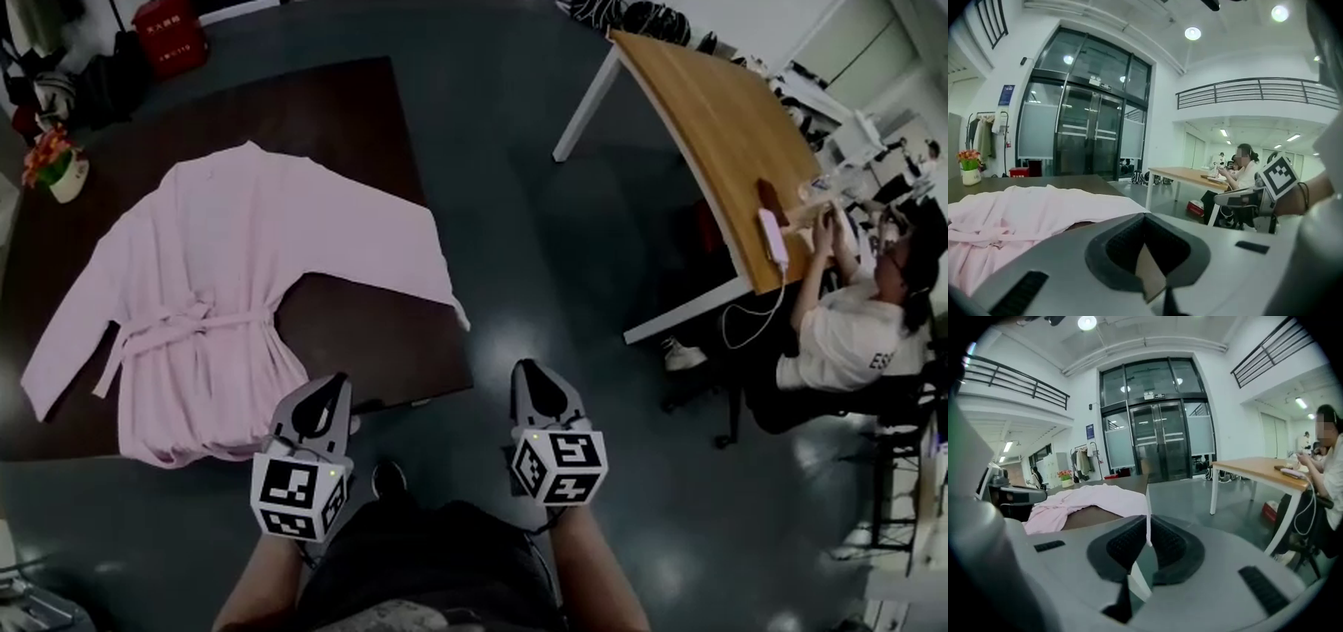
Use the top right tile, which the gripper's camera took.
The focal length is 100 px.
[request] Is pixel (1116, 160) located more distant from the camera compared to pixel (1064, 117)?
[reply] yes
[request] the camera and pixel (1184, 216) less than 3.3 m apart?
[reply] yes
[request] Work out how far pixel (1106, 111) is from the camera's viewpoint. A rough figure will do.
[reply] Maybe 2.6 m.
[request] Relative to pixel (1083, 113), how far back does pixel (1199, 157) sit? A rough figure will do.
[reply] My estimate is 4.3 m.
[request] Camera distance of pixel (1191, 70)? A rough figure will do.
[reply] It's roughly 3.5 m from the lens.
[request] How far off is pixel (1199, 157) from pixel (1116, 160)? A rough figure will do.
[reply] Looks like 5.7 m.
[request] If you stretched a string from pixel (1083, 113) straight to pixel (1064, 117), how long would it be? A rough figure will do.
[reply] About 0.5 m, straight-line.
